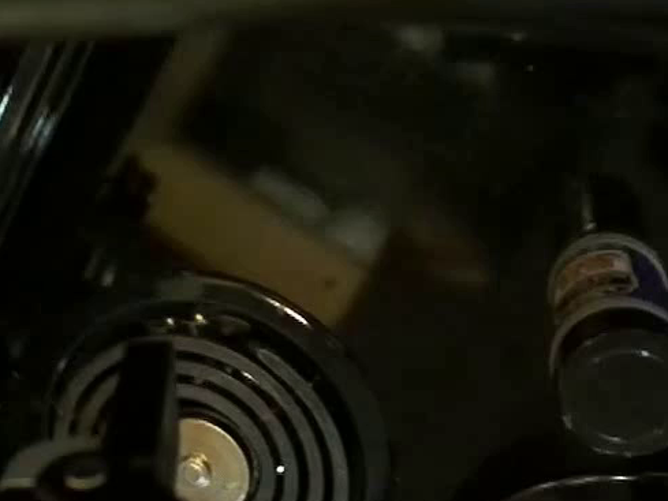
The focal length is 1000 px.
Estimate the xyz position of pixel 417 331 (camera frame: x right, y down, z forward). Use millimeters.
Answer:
(36, 36, 446)

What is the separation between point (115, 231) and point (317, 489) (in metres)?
0.15

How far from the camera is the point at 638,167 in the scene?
40.8 cm

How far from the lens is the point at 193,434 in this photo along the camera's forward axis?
1.539 ft

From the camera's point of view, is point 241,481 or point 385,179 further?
point 241,481

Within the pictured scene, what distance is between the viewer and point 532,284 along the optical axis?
431 mm

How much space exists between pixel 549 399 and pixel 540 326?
3.4 cm

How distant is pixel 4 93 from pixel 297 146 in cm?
13.0

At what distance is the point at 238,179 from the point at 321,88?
55 millimetres

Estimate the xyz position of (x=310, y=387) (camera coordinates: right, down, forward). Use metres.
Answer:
(-0.011, 0.062, 0.452)

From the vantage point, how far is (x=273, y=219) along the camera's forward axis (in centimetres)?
44.5

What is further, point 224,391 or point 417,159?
point 224,391

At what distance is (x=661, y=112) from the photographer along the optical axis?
1.316 feet

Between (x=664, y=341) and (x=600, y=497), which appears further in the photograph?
(x=600, y=497)

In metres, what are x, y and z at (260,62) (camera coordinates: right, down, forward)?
(-0.032, -0.080, 0.425)

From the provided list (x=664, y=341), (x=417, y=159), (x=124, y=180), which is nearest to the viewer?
(x=664, y=341)

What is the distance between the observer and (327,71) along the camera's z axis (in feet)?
1.38

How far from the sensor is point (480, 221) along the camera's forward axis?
1.401ft

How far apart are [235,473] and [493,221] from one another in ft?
0.56

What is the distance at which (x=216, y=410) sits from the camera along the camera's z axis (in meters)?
0.47

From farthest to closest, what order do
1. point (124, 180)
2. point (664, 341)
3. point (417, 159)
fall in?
point (124, 180)
point (417, 159)
point (664, 341)

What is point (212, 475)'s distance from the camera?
47.4cm

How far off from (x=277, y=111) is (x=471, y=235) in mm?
98
